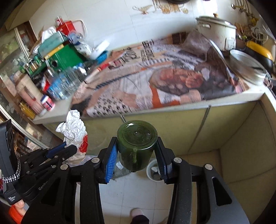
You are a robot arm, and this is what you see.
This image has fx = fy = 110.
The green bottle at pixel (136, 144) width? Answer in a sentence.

The breadth of the green bottle at pixel (136, 144) is about 3.9 cm.

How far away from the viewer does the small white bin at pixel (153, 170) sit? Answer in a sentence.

The camera's distance to the small white bin at pixel (153, 170) comes out to 70.8 cm.

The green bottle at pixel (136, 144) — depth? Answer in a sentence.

The camera sees the green bottle at pixel (136, 144) at a depth of 10.2 cm.

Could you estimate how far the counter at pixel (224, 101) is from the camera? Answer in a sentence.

The camera sees the counter at pixel (224, 101) at a depth of 26.1 cm.

